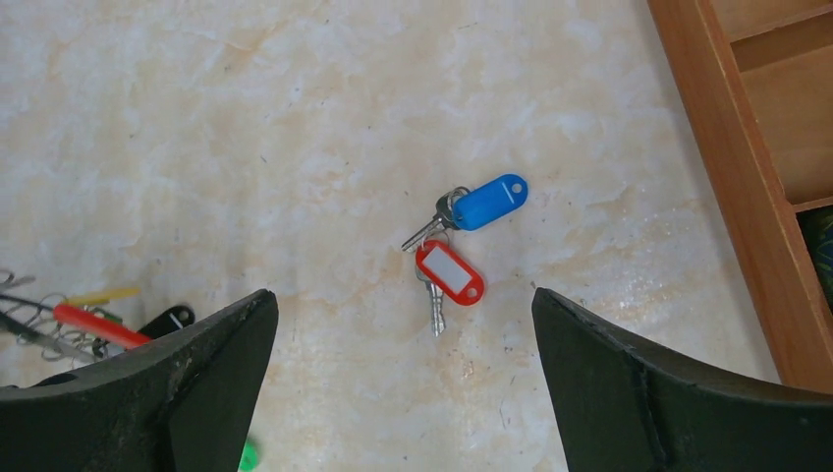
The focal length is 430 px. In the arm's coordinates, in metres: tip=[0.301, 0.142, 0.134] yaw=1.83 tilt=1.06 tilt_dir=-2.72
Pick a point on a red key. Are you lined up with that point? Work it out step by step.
Red key: at (450, 272)
Where the gripper would land if lowered straight down: (461, 304)
Offset right in the image ~ -0.006 m
Offset up in the image ~ 0.019 m
Image right, in the arm's axes = (cos(yaw), sin(yaw)) = (cos(1.83), sin(1.83)) = (-0.256, 0.967)
Image up, in the arm's axes = (-sin(yaw), cos(yaw)) = (-0.967, -0.256)
Move = offset right * image right + offset up * image up = -0.006 * (-0.256, 0.967) + 0.019 * (-0.967, -0.256) = (-0.017, -0.011) m
New position = tip + move = (0.301, 0.142) + (-0.017, -0.011) = (0.284, 0.131) m
Length of the move = sqrt((-0.017)**2 + (-0.011)**2) = 0.02025 m
Lined up (within 0.02 m)? 0.02025 >= 0.02, so no
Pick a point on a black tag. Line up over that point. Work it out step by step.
Black tag: at (166, 320)
Where the gripper would land if lowered straight down: (461, 304)
Offset right in the image ~ -0.219 m
Offset up in the image ~ -0.012 m
Image right, in the arm's axes = (cos(yaw), sin(yaw)) = (cos(1.83), sin(1.83)) = (-0.256, 0.967)
Image up, in the arm's axes = (-sin(yaw), cos(yaw)) = (-0.967, -0.256)
Move = offset right * image right + offset up * image up = -0.219 * (-0.256, 0.967) + (-0.012) * (-0.967, -0.256) = (0.068, -0.209) m
New position = tip + move = (0.301, 0.142) + (0.068, -0.209) = (0.369, -0.067) m
Length of the move = sqrt(0.068**2 + (-0.209)**2) = 0.220 m
Lined up already (within 0.02 m)? 0.220 >= 0.02, so no
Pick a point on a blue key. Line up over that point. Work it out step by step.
Blue key: at (488, 202)
Where the gripper would land if lowered straight down: (461, 304)
Offset right in the image ~ 0.018 m
Offset up in the image ~ 0.061 m
Image right, in the arm's axes = (cos(yaw), sin(yaw)) = (cos(1.83), sin(1.83)) = (-0.256, 0.967)
Image up, in the arm's axes = (-sin(yaw), cos(yaw)) = (-0.967, -0.256)
Move = offset right * image right + offset up * image up = 0.018 * (-0.256, 0.967) + 0.061 * (-0.967, -0.256) = (-0.064, 0.002) m
New position = tip + move = (0.301, 0.142) + (-0.064, 0.002) = (0.237, 0.144) m
Length of the move = sqrt((-0.064)**2 + 0.002**2) = 0.064 m
Lined up already (within 0.02 m)? 0.064 >= 0.02, so no
